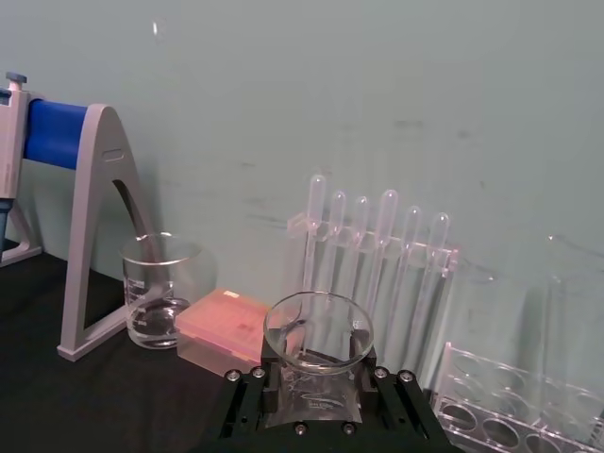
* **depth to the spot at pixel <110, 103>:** 49 centimetres
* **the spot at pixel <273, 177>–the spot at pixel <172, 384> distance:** 25 centimetres
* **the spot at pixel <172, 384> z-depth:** 39 centimetres
